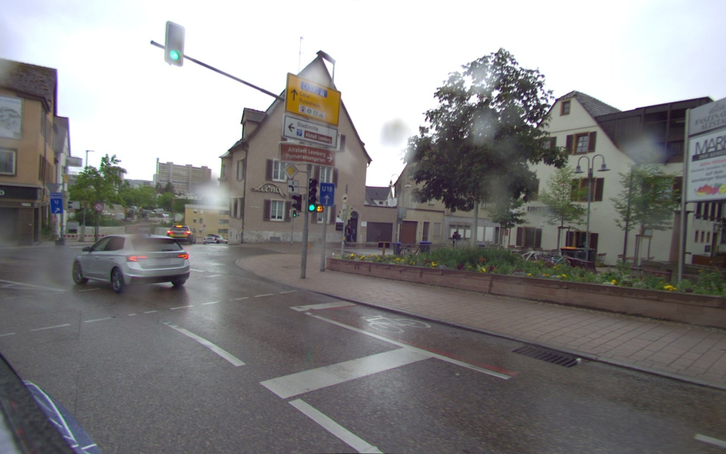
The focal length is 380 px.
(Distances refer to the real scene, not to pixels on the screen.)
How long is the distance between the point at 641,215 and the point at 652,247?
361 centimetres

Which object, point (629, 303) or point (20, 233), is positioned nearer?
point (629, 303)

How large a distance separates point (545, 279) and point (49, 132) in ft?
119

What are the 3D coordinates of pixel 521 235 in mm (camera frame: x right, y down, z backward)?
(11847, 668, -27193)

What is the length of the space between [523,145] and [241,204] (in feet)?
82.3

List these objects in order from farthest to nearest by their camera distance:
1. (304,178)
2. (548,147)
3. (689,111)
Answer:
(304,178) → (548,147) → (689,111)

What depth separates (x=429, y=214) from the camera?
3934 cm

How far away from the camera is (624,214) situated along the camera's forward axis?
62.0ft

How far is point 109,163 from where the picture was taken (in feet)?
106

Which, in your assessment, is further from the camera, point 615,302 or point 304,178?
point 304,178

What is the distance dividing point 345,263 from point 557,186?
1458cm

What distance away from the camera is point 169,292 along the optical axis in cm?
932

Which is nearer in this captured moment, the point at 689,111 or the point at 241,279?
the point at 689,111

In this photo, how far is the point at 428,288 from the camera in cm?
1041

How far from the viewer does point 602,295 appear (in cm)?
707

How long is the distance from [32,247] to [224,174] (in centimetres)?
1544

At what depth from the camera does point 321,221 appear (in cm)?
3338

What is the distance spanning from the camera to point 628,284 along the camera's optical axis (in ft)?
25.5

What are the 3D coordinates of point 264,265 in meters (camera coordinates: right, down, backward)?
(-4.08, 1.68, -16.54)

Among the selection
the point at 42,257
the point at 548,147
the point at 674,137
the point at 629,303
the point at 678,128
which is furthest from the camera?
the point at 678,128

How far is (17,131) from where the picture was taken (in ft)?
74.6

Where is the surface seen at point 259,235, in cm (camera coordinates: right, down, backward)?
(-789, 81, -3059)

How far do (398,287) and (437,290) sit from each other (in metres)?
1.24
